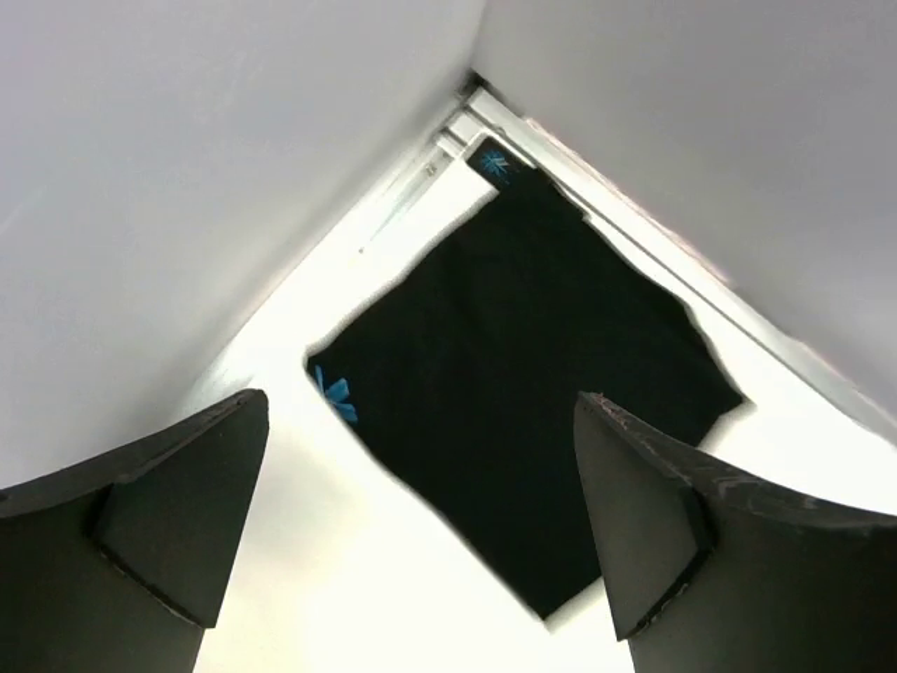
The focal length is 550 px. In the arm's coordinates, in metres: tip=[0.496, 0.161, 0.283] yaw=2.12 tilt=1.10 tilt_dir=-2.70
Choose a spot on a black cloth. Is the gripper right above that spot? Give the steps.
Black cloth: at (522, 314)
Spot straight below the gripper: (359, 435)
Offset right in the picture ≈ 0.125 m
Offset up in the picture ≈ 0.095 m
Picture right, in the arm's axes = (cos(yaw), sin(yaw)) = (cos(2.12), sin(2.12)) = (-0.522, 0.853)
Picture up, in the arm's axes = (-sin(yaw), cos(yaw)) = (-0.853, -0.522)
Move = offset right × picture right + offset up × picture up = 0.125 × (-0.522, 0.853) + 0.095 × (-0.853, -0.522) = (-0.146, 0.057) m
Goal = tip + move = (0.496, 0.161) + (-0.146, 0.057) = (0.350, 0.218) m
Length of the move = √((-0.146)² + 0.057²) = 0.157 m
Lined up (within 0.02 m)? 0.157 ≥ 0.02, so no
